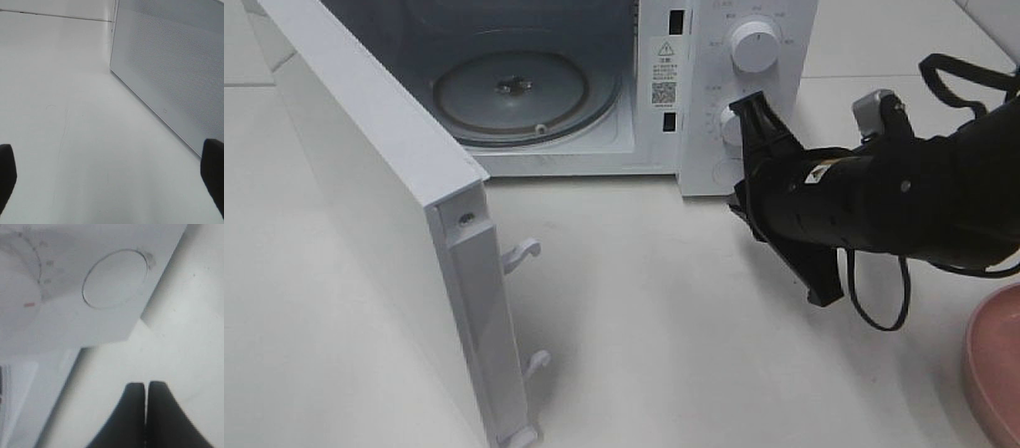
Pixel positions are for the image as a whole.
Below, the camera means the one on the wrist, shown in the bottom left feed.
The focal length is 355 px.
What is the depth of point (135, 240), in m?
0.16
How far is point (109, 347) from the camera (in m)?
0.25
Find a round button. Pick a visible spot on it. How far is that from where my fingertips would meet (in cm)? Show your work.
Where the fingertips would meet: pixel (143, 408), depth ≈ 12.0 cm
Round button: pixel (116, 277), depth ≈ 16.7 cm
Ahead = object depth − fingertip depth = 16.7 − 12.0 = 4.7 cm
Right of the fingertips ≈ -1.2 cm
Down from the fingertips ≈ -4.9 cm
Straight-line distance = √(ahead² + right² + down²) = √(4.7² + (-1.2)² + (-4.9)²) = 6.9 cm
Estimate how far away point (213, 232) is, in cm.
18.2
